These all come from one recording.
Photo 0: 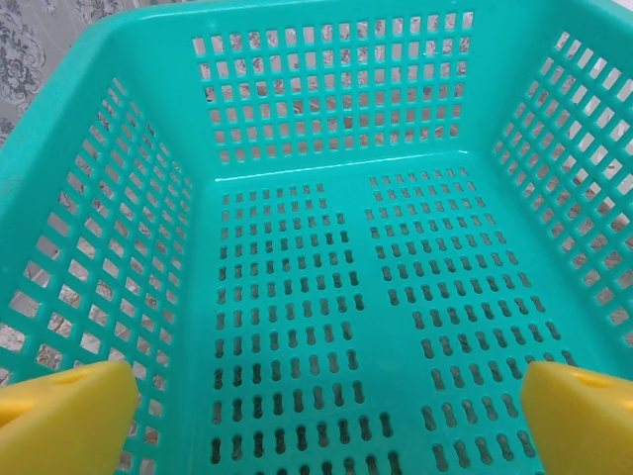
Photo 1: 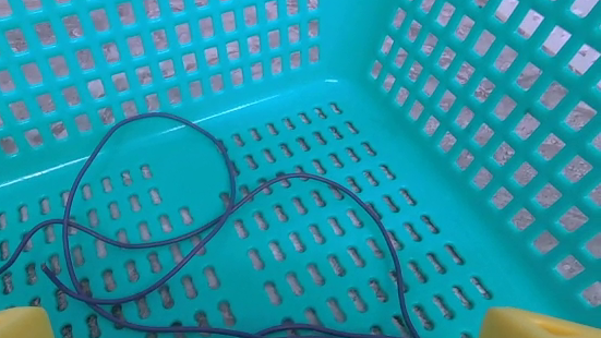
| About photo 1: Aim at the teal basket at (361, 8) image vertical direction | up |
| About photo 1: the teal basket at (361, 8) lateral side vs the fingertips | right |
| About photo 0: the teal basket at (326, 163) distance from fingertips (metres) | 0.244 |
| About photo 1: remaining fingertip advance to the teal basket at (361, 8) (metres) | 0.209 |
